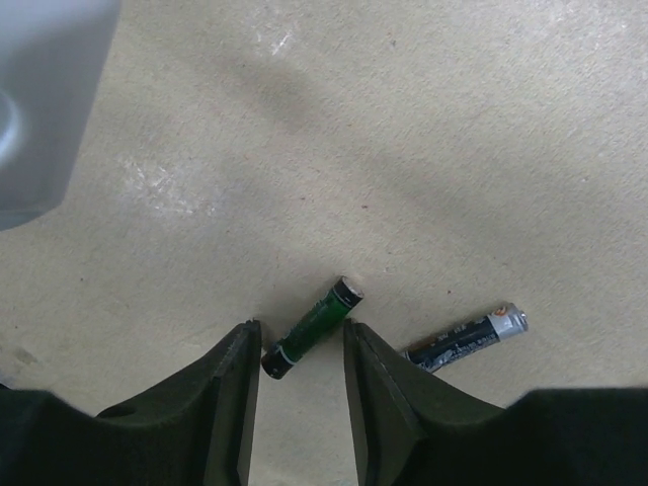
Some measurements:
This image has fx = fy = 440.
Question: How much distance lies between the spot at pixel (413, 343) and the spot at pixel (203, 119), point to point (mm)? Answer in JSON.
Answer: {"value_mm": 102}

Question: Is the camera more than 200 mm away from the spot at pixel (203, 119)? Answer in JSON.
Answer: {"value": false}

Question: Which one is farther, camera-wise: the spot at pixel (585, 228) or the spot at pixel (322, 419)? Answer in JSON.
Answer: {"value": "spot at pixel (322, 419)"}

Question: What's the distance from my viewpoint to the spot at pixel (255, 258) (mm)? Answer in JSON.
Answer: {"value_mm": 148}

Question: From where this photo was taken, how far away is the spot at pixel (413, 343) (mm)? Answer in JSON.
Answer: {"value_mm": 153}

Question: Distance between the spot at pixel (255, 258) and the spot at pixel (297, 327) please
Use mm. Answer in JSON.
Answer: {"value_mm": 28}

